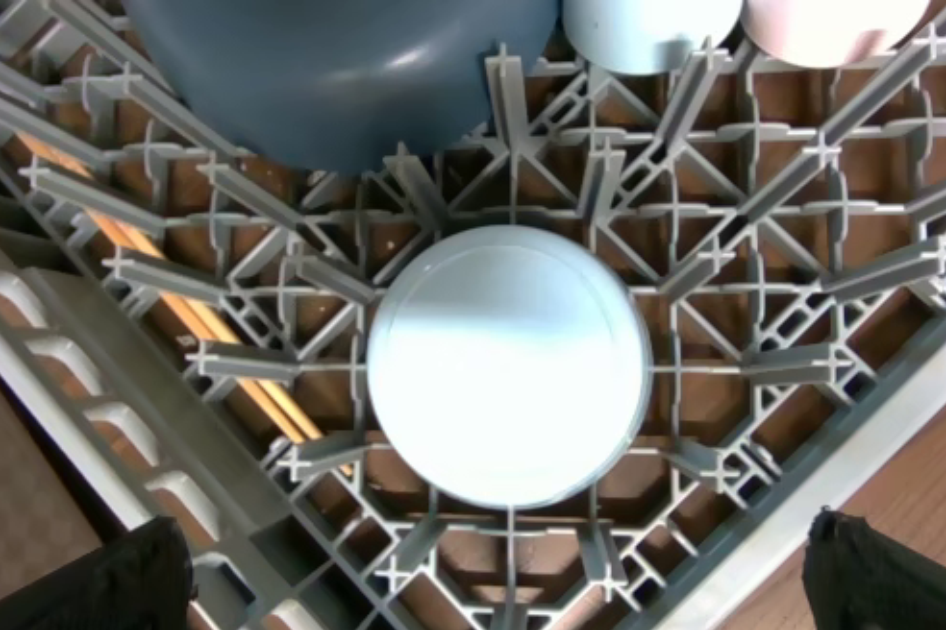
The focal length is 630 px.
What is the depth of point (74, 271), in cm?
32.4
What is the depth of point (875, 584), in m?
0.074
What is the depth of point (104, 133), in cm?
33.1
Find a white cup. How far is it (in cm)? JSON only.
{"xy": [637, 37], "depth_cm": 24.8}
